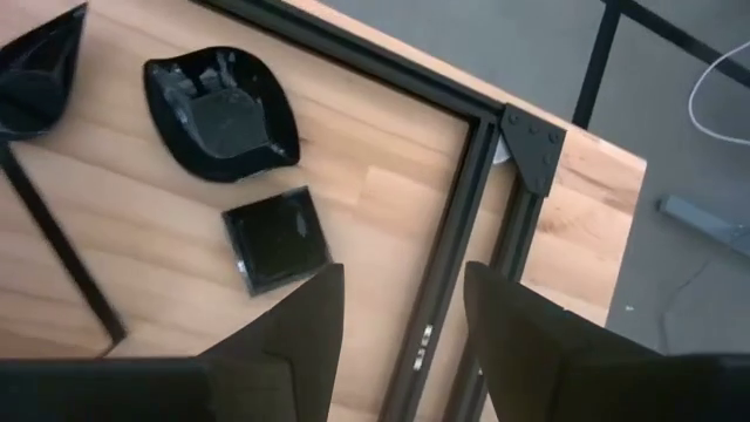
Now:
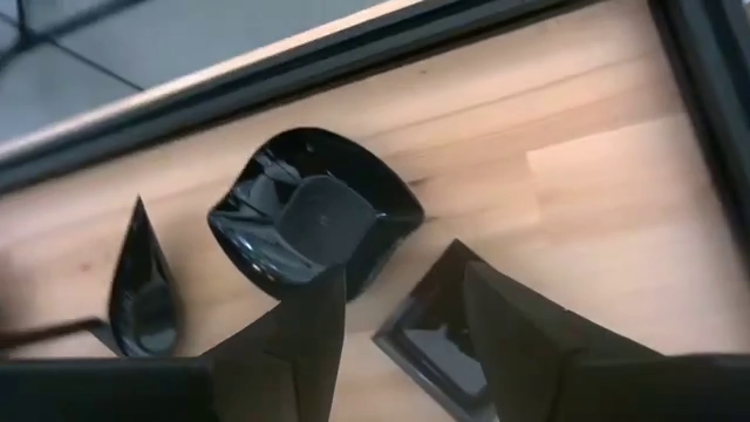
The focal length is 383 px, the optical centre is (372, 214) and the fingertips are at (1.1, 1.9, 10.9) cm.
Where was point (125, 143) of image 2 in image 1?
out of view
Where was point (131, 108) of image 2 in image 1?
out of view
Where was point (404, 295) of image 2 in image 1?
[254, 201]
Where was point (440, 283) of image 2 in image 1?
[283, 205]
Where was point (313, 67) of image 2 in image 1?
[302, 31]
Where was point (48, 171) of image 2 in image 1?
out of view
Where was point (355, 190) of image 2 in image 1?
[265, 120]
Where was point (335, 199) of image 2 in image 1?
[244, 115]
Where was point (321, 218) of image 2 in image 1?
[228, 120]
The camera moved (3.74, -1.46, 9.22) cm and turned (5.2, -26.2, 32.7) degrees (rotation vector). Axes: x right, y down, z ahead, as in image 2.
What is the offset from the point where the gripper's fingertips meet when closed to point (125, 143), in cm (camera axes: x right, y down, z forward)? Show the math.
Match in image 1: out of view, so can't triangulate
Depth by eye ≈ 23.1 cm
Right of the camera = (x − centre x) × depth / focal length = (125 − 372) × 23.1 / 383 = -14.9 cm
Down from the camera = (y − centre y) × depth / focal length = (143 − 214) × 23.1 / 383 = -4.3 cm
From the fingertips = (right, down, depth) − fingertips = (-14.9, -4.3, 23.1) − (1.1, 1.9, 10.9) = (-16.0, -6.2, 12.2) cm
Between the fingers? no
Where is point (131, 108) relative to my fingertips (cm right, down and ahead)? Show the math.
Match in image 1: out of view, so can't triangulate
Depth by eye ≈ 22.8 cm
Right of the camera ≈ -14.5 cm
Down from the camera ≈ -6.4 cm
From the fingertips = (right, down, depth) − fingertips = (-14.5, -6.4, 22.8) − (1.1, 1.9, 10.9) = (-15.6, -8.3, 11.9) cm
Between the fingers? no
